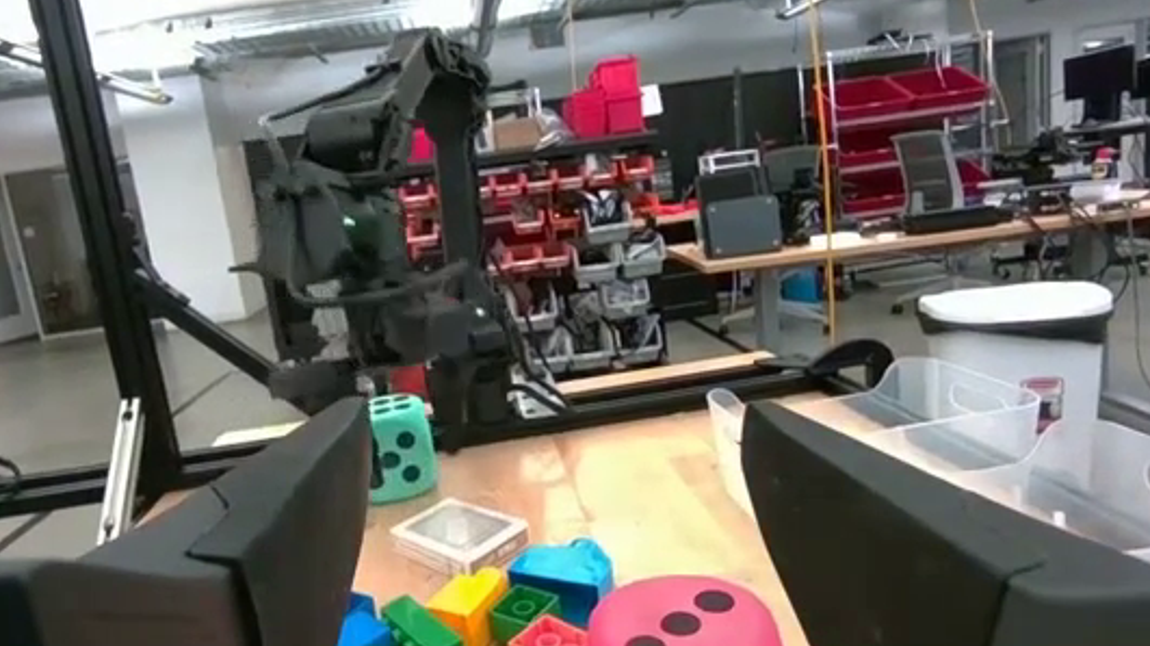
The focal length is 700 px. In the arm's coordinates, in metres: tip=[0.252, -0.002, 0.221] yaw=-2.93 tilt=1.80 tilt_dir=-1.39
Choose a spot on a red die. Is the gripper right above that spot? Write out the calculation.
Red die: at (683, 629)
Spot straight below the gripper: below the picture
Offset right in the picture: about 0.045 m
Offset up in the picture: about 0.162 m
Picture right, in the arm's axes = (cos(yaw), sin(yaw)) = (cos(-2.93), sin(-2.93)) = (-0.978, -0.210)
Picture up, in the arm's axes = (-sin(yaw), cos(yaw)) = (0.210, -0.978)
Move = offset right * picture right + offset up * picture up = 0.045 * (-0.978, -0.210) + 0.162 * (0.210, -0.978) = (-0.010, -0.168) m
Target = tip + move = (0.252, -0.002) + (-0.010, -0.168) = (0.242, -0.170) m
Length of the move = sqrt((-0.010)^2 + (-0.168)^2) = 0.168 m
Lined up (within 0.02 m)? 0.168 >= 0.02, so no
